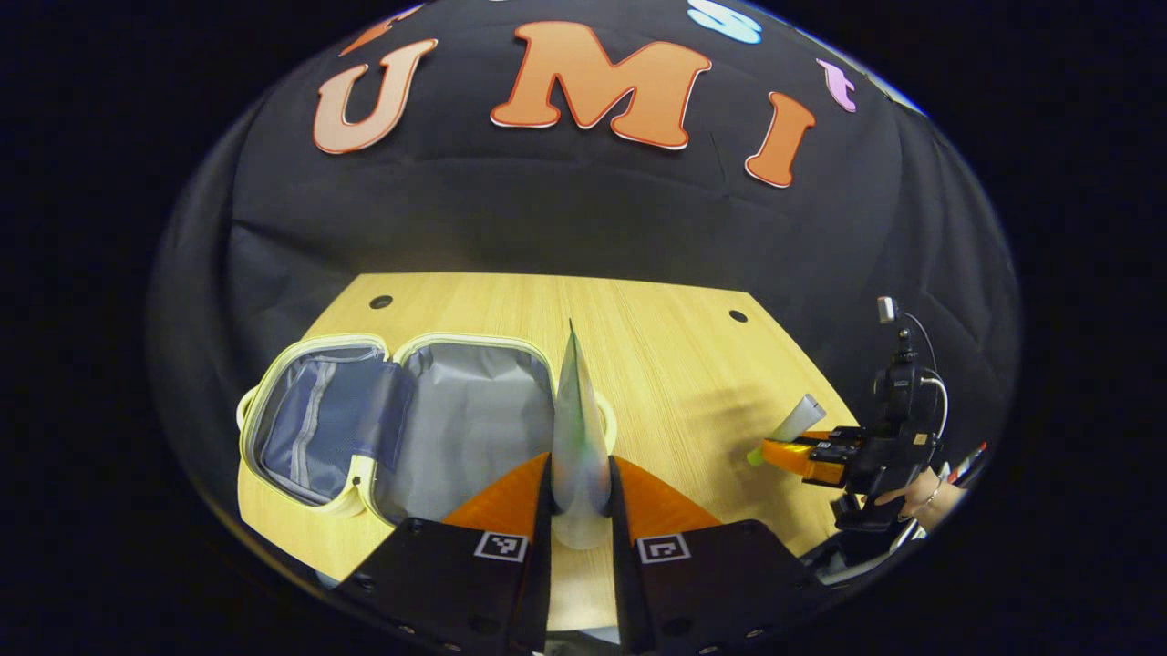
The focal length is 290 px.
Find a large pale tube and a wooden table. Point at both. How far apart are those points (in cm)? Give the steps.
Large pale tube: at (577, 428), depth ≈ 11.1 cm
Wooden table: at (657, 364), depth ≈ 49.9 cm
Gap in the image plane ≈ 13.7 cm
Depth gap = 49.9 − 11.1 = 38.8 cm
Distance = √(gap in the image plane² + depth gap²) = √(13.7² + 38.8²) = 41.1 cm
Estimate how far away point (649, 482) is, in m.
0.111
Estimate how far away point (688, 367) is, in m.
0.503
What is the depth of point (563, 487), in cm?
10.3
